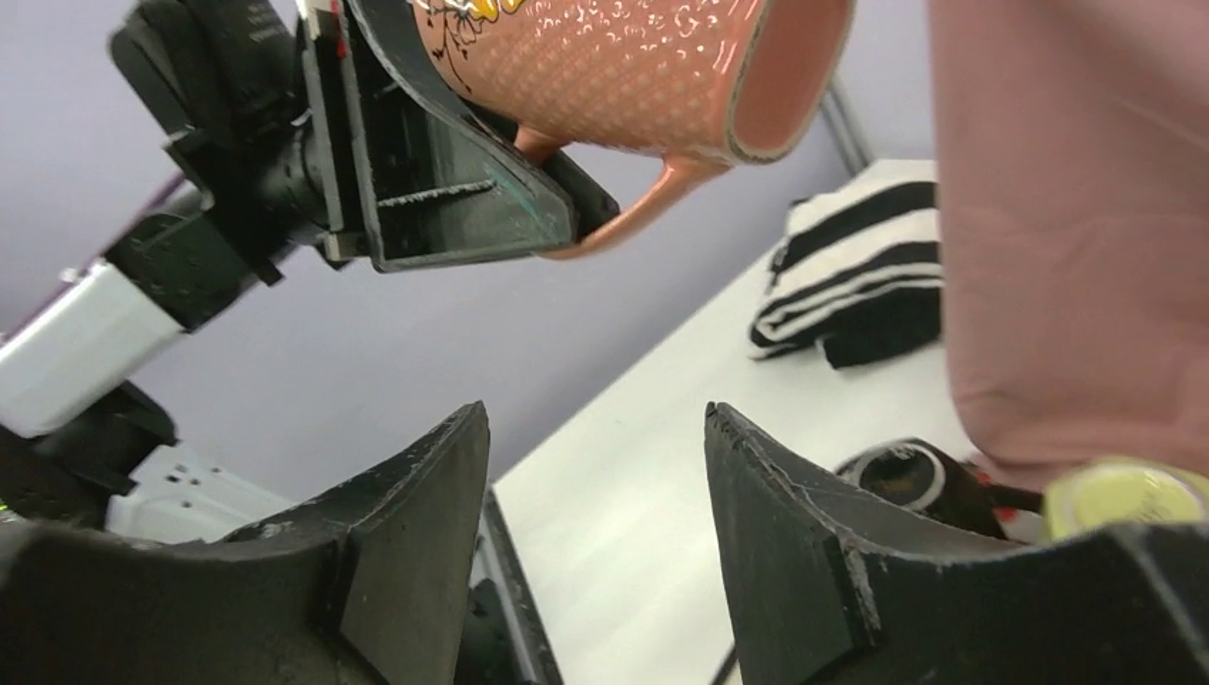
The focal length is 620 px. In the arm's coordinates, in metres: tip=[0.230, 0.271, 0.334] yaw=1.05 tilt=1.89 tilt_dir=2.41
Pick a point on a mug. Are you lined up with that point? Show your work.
Mug: at (642, 72)
Where the gripper would land if lowered straight down: below the picture
Offset right in the picture: about 0.049 m
Offset up in the picture: about 0.036 m
Picture right, in the arm's axes = (cos(yaw), sin(yaw)) = (cos(1.05), sin(1.05)) = (0.498, 0.867)
Picture up, in the arm's axes = (-sin(yaw), cos(yaw)) = (-0.867, 0.498)
Move = offset right * picture right + offset up * picture up = 0.049 * (0.498, 0.867) + 0.036 * (-0.867, 0.498) = (-0.007, 0.060) m
New position = tip + move = (0.230, 0.271) + (-0.007, 0.060) = (0.223, 0.331) m
Distance to move = sqrt((-0.007)^2 + 0.060^2) = 0.060 m
Lined up (within 0.02 m)? 0.060 >= 0.02, so no
